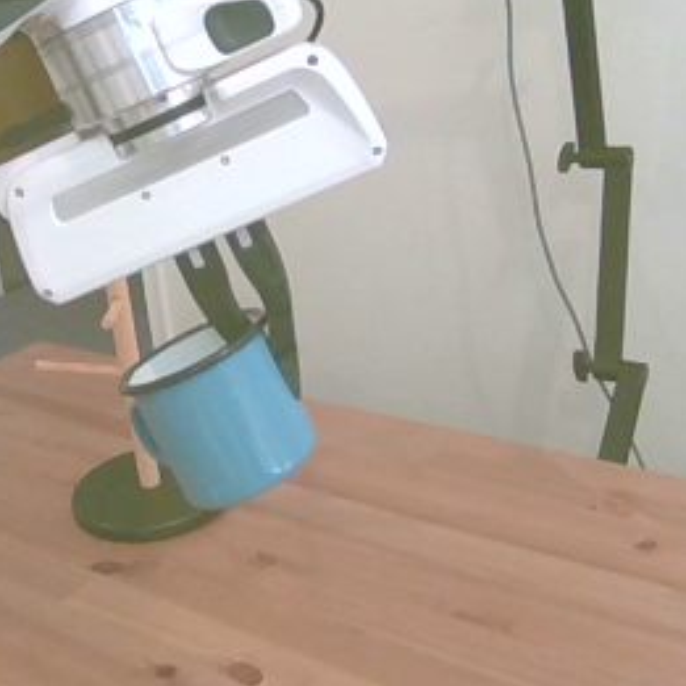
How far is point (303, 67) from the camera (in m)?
0.502
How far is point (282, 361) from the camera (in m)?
0.552
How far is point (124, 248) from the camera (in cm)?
54.0
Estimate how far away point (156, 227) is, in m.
0.535
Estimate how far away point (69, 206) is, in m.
0.541
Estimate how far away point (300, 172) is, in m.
0.520
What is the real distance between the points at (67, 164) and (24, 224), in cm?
4.0
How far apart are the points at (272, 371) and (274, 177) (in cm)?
10.7
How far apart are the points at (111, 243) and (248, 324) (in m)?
0.084
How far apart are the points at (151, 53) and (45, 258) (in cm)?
12.7
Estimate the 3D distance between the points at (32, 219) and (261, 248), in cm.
12.0
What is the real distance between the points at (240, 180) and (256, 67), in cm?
5.9
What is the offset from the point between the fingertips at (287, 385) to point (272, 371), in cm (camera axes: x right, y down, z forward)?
-0.9, -0.9, -1.2
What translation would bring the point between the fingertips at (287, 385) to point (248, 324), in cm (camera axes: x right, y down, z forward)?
-2.2, -3.4, -1.7
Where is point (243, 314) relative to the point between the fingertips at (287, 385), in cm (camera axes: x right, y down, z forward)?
-2.5, -4.0, -1.8
